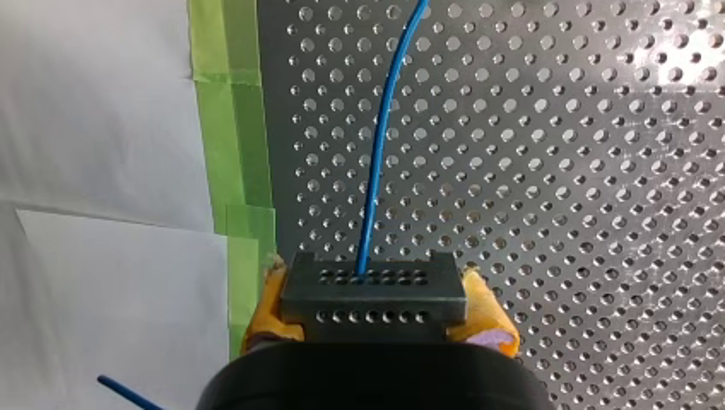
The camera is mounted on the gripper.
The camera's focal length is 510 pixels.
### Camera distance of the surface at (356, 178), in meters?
0.383m

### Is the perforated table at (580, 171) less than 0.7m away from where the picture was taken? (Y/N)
Y

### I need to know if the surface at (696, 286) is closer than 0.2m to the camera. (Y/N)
N

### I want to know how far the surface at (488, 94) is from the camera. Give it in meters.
0.350m

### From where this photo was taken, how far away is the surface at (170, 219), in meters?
0.419m

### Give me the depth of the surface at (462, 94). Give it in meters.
0.352m

